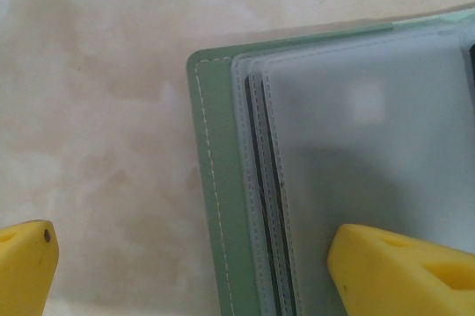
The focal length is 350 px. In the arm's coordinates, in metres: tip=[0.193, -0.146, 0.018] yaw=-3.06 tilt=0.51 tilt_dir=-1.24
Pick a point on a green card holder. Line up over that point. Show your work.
Green card holder: pixel (214, 191)
Where the gripper would land: (202, 227)
Error right in the image ~ 0.004 m
Error up in the image ~ 0.012 m
Image right, in the arm's axes = (cos(yaw), sin(yaw)) = (cos(-3.06), sin(-3.06)) = (-0.997, -0.082)
Image up, in the arm's axes = (-sin(yaw), cos(yaw)) = (0.082, -0.997)
Move = error right * image right + error up * image up = 0.004 * (-0.997, -0.082) + 0.012 * (0.082, -0.997) = (-0.003, -0.012) m
New position = tip + move = (0.193, -0.146) + (-0.003, -0.012) = (0.190, -0.158) m
Length of the move = sqrt((-0.003)**2 + (-0.012)**2) = 0.012 m
Lined up to begin with (within 0.02 m)? 0.012 < 0.02, so yes
